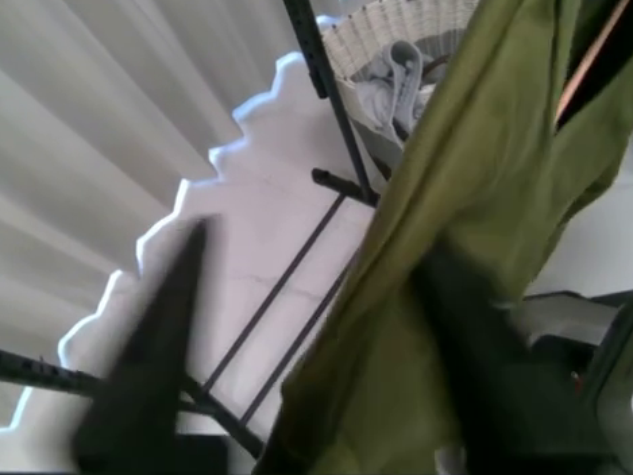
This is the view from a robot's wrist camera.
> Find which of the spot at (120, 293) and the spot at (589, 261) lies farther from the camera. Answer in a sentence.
Looking at the spot at (120, 293) and the spot at (589, 261), the one further back is the spot at (120, 293).
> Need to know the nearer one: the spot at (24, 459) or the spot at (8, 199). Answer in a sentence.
When the spot at (24, 459) and the spot at (8, 199) are compared by distance to the camera, the closer is the spot at (8, 199).
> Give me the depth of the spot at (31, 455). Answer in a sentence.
The spot at (31, 455) is at a depth of 120.5 centimetres.
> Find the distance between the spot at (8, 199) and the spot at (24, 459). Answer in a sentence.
In the real scene, the spot at (8, 199) and the spot at (24, 459) are separated by 78.2 centimetres, point to point.
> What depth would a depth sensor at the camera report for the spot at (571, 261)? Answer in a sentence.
The image puts the spot at (571, 261) at a depth of 107.2 centimetres.
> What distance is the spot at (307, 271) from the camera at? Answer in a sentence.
The spot at (307, 271) sits 124.7 centimetres from the camera.
